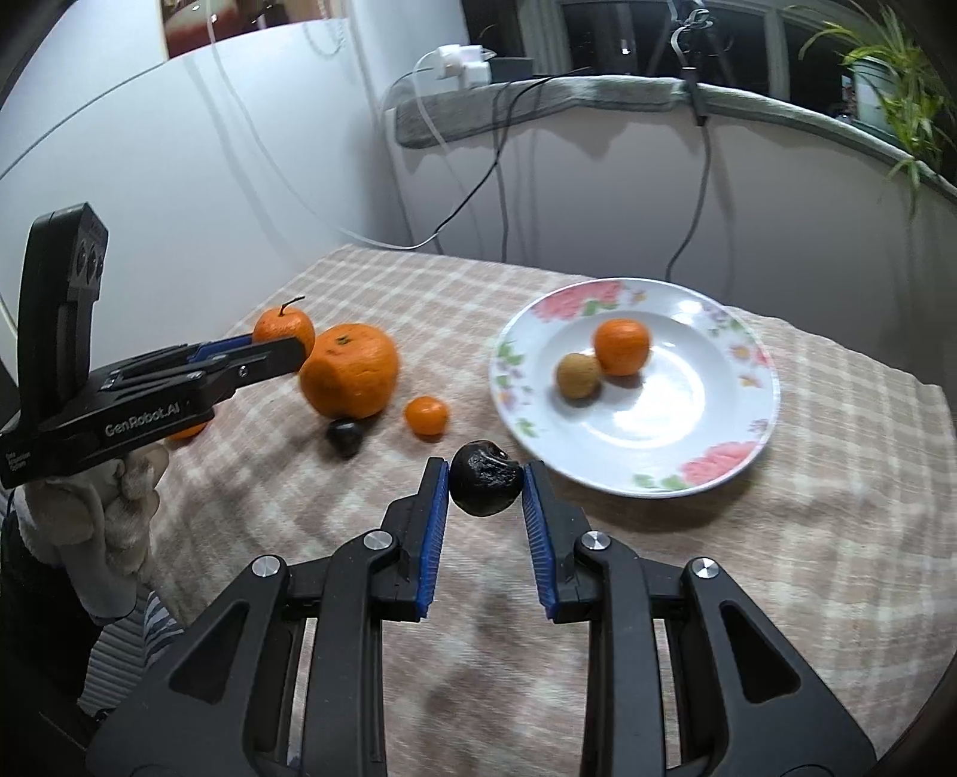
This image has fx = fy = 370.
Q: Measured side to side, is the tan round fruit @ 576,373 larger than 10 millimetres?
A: yep
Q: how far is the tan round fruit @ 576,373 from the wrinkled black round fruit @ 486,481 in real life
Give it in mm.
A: 117 millimetres
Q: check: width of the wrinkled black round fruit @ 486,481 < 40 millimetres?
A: yep
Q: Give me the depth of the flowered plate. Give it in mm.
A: 193 millimetres
